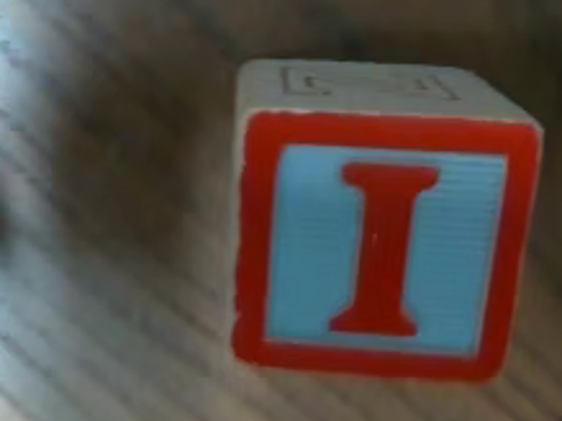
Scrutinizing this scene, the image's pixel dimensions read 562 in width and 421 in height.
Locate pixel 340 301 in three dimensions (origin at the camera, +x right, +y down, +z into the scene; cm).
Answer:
(0.6, 1.0, 9.2)

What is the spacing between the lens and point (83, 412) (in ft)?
0.425

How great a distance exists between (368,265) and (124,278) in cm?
4.5

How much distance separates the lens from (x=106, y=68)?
0.113 metres

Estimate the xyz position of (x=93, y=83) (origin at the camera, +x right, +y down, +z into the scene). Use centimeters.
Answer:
(-2.6, -1.8, 11.3)

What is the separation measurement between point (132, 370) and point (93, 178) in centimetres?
3.1

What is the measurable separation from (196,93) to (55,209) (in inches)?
1.06

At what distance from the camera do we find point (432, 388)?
0.429 feet

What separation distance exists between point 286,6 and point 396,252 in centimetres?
3.9

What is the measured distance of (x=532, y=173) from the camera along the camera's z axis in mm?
89

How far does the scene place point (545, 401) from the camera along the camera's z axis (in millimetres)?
132

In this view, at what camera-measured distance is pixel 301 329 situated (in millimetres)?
93

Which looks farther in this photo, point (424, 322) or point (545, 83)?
point (545, 83)

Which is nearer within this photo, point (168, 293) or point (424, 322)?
point (424, 322)

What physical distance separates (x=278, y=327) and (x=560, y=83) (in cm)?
5.3

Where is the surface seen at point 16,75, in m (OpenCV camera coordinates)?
(-0.037, -0.019, 0.112)

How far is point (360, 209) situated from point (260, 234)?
0.035 feet

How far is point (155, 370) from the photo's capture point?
0.128 meters

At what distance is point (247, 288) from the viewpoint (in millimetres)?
91

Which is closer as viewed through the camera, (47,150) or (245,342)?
(245,342)

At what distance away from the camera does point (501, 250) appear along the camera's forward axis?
91 mm
